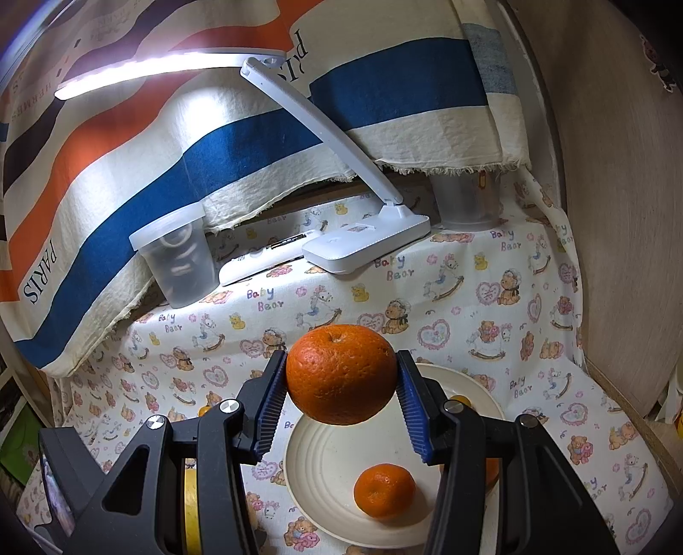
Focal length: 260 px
Relative to the white desk lamp located at (340, 251), the orange located at (342, 372) is, in the camera's directions, 0.1 cm right, 6.3 cm down and 14.4 cm back.
the on-screen vertical direction for getting the plate located at (325, 459) to the white desk lamp is up
the orange located at (342, 372) is the destination; in depth from the camera, the plate located at (325, 459) goes closer
